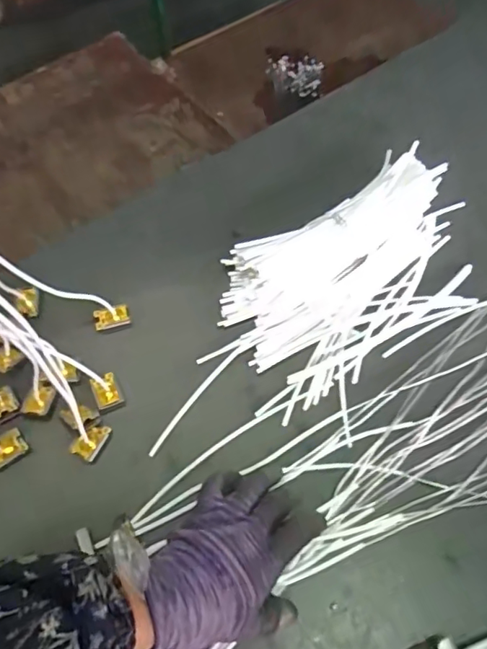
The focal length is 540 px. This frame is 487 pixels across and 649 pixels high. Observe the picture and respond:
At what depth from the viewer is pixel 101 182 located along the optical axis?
1.56 m

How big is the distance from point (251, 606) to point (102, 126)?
141.8 centimetres

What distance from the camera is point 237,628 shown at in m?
0.39

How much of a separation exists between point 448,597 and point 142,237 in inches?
18.29

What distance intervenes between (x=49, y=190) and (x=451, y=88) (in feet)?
3.92

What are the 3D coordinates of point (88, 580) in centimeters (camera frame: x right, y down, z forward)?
(-9.7, 16.0, 33.9)

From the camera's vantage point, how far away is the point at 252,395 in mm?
528

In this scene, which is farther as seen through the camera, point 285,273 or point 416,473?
point 285,273

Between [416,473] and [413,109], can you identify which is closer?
[416,473]

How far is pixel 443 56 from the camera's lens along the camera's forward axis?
0.70 m

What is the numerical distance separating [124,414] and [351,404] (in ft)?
0.72

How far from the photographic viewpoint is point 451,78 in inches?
27.40

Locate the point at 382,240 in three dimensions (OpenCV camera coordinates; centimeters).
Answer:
(15.2, -9.2, 58.7)

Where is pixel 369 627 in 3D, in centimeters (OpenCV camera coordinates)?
(10.1, 24.3, 43.4)

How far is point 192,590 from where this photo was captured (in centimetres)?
38.0

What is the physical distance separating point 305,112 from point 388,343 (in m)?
0.35

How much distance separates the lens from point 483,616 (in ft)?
1.40

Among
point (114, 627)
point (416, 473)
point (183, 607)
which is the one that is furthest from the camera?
point (416, 473)

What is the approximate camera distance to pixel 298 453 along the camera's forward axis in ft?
1.63

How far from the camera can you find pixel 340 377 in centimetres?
52.2

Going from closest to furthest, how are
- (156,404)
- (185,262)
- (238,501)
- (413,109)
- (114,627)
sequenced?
(114,627), (238,501), (156,404), (185,262), (413,109)

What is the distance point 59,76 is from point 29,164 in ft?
1.33
